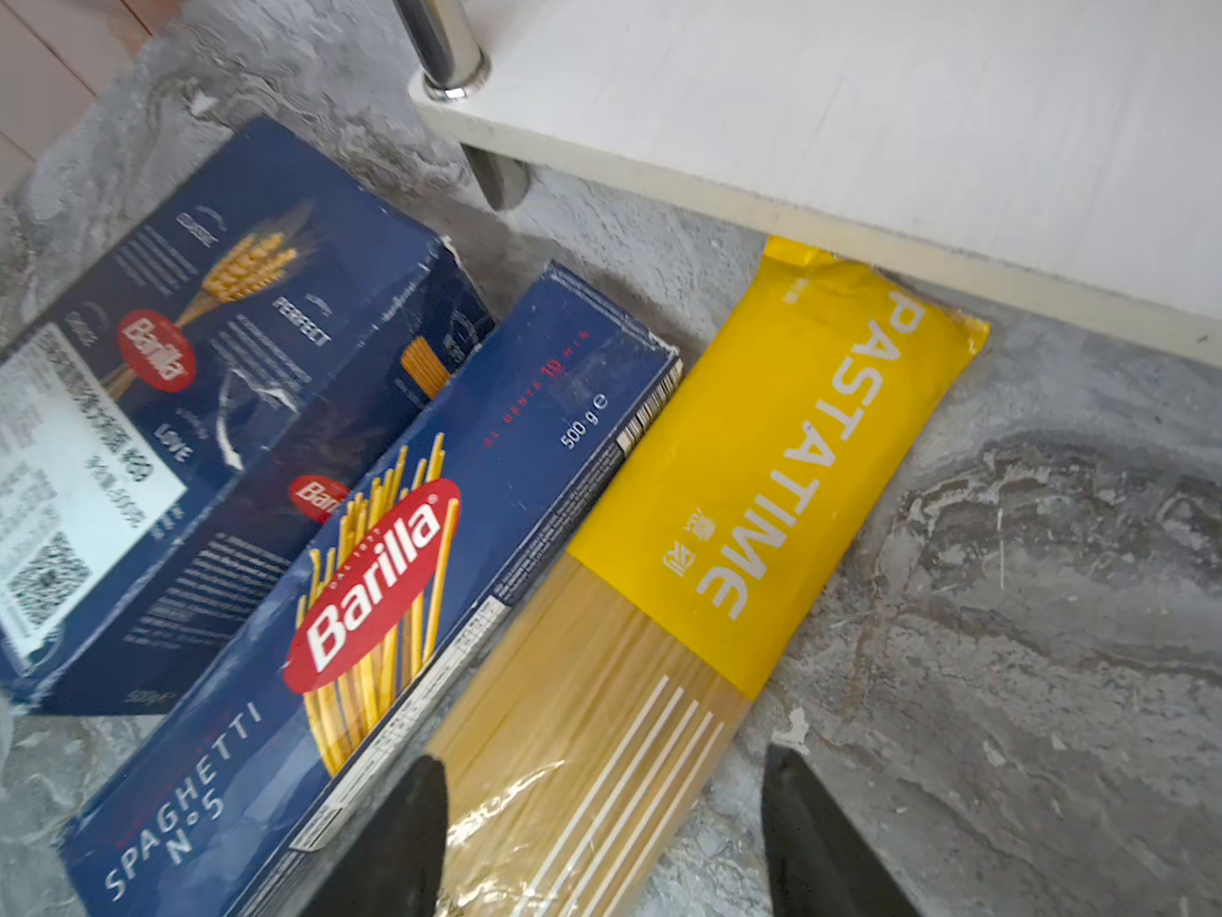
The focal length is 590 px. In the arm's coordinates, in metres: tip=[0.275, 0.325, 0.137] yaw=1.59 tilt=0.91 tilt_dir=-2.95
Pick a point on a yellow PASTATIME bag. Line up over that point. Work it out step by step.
Yellow PASTATIME bag: pixel (580, 742)
Spot straight below the gripper: (672, 765)
Gap right in the picture ≈ -0.028 m
Gap up in the picture ≈ 0.007 m
Picture right, in the arm's axes = (cos(yaw), sin(yaw)) = (cos(1.59), sin(1.59)) = (-0.019, 1.000)
Picture up, in the arm's axes = (-sin(yaw), cos(yaw)) = (-1.000, -0.019)
Move = gap right · picture right + gap up · picture up = -0.028 · (-0.019, 1.000) + 0.007 · (-1.000, -0.019) = (-0.006, -0.028) m
Target = tip + move = (0.275, 0.325) + (-0.006, -0.028) = (0.269, 0.297) m
Distance to move = √((-0.006)² + (-0.028)²) = 0.029 m
Lined up already (within 0.02 m)? 0.029 ≥ 0.02, so no
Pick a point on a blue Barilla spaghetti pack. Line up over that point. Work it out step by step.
Blue Barilla spaghetti pack: pixel (127, 477)
Spot straight below the gripper: (672, 765)
Gap right in the picture ≈ -0.175 m
Gap up in the picture ≈ 0.081 m
Picture right, in the arm's axes = (cos(yaw), sin(yaw)) = (cos(1.59), sin(1.59)) = (-0.019, 1.000)
Picture up, in the arm's axes = (-sin(yaw), cos(yaw)) = (-1.000, -0.019)
Move = gap right · picture right + gap up · picture up = -0.175 · (-0.019, 1.000) + 0.081 · (-1.000, -0.019) = (-0.078, -0.177) m
Target = tip + move = (0.275, 0.325) + (-0.078, -0.177) = (0.197, 0.148) m
Distance to move = √((-0.078)² + (-0.177)²) = 0.193 m
Lined up already (within 0.02 m)? 0.193 ≥ 0.02, so no
